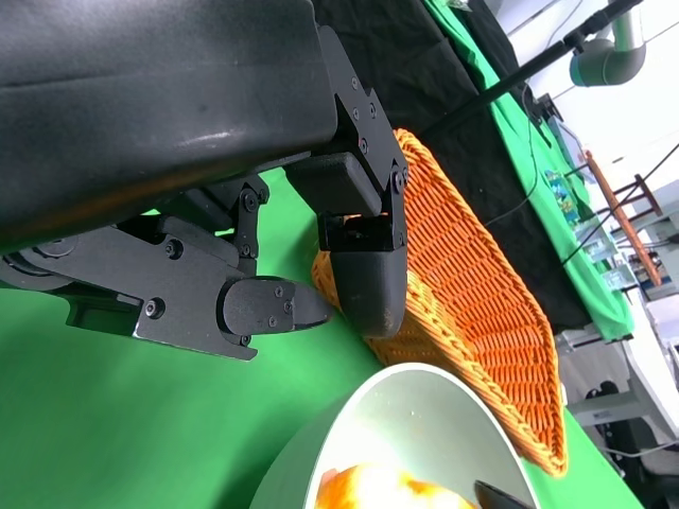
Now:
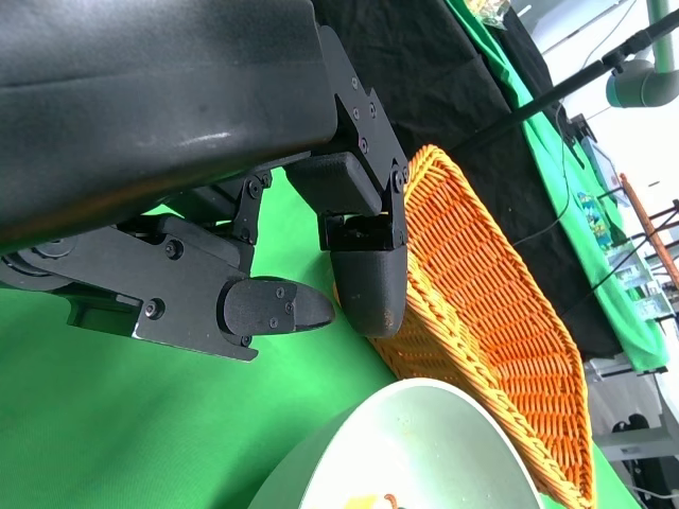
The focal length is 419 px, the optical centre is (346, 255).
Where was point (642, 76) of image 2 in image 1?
[603, 55]
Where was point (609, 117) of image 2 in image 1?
[574, 96]
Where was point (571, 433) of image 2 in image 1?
[543, 399]
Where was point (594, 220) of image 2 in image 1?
[562, 197]
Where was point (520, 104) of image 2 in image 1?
[487, 85]
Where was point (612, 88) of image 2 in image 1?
[575, 67]
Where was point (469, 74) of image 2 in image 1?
[436, 58]
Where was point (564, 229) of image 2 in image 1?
[534, 207]
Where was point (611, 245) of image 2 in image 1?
[578, 220]
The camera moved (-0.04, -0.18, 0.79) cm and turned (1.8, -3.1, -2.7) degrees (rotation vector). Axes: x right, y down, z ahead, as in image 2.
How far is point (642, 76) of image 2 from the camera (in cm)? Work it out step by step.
Same point in image 1: (603, 55)
Lens distortion: small
Corrected for the turn = (603, 55) rotated by (-1.8, 3.1, 2.7) degrees = (641, 77)
Disparity in x = 641 − 642 = -1 px, too small to triangulate
Depth by eye ≈ 118.1 cm
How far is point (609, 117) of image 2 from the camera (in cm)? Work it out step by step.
Same point in image 1: (574, 96)
Lens distortion: small
Corrected for the turn = (574, 96) rotated by (-1.8, 3.1, 2.7) degrees = (609, 118)
Disparity in y = 118 − 117 = 1 px, too small to triangulate
Depth by eye ≈ 164.8 cm
